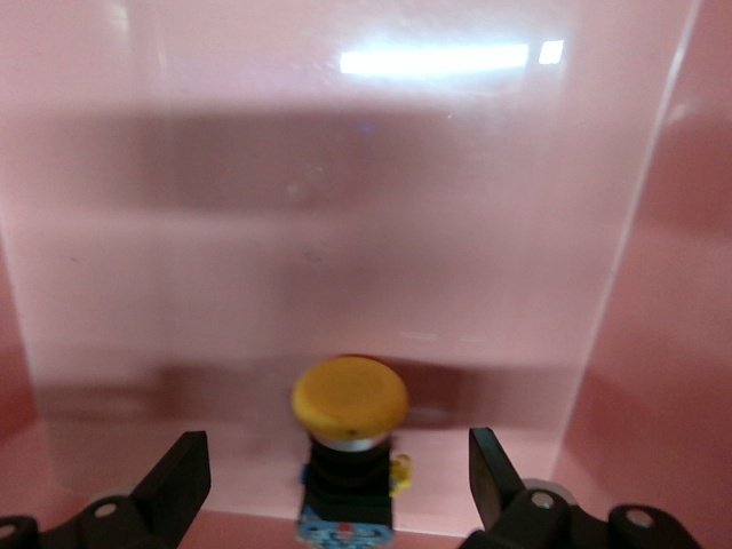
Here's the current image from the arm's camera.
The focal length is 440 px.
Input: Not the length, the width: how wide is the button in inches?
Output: I'd put it at 1.6 inches.
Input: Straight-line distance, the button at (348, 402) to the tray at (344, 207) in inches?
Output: About 2.6 inches.
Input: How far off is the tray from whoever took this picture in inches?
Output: Close to 5.9 inches.
